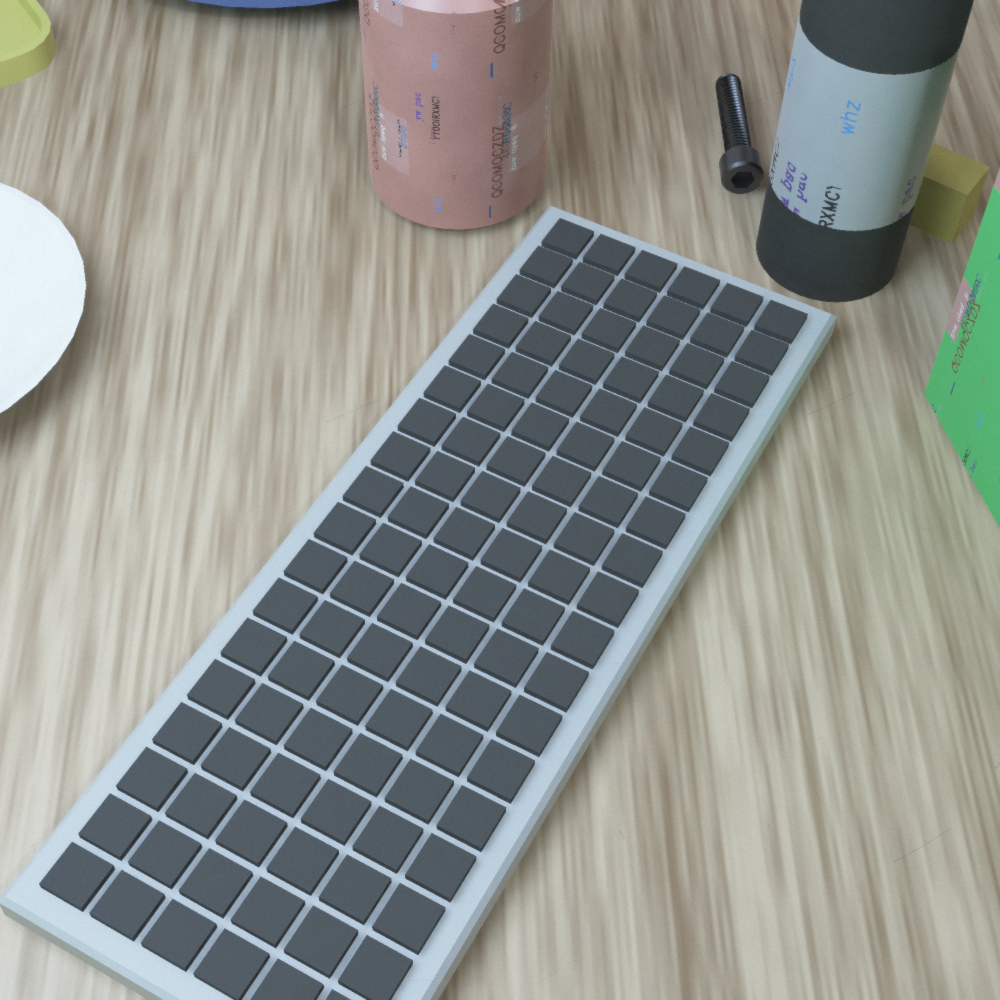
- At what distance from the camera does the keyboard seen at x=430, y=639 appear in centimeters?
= 54.6
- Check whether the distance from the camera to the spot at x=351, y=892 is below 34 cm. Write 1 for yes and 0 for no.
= 0
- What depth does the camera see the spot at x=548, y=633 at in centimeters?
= 54.9
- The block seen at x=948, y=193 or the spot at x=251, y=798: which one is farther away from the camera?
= block seen at x=948, y=193
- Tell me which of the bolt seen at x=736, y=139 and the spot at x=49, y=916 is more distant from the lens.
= bolt seen at x=736, y=139
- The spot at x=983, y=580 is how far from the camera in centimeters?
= 58.5
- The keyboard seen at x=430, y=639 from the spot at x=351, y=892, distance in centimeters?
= 9.3
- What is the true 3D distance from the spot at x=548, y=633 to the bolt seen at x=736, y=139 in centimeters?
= 27.3
